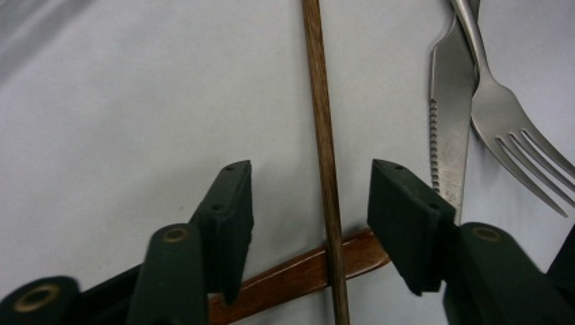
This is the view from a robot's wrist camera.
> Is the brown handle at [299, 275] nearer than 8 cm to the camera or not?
no
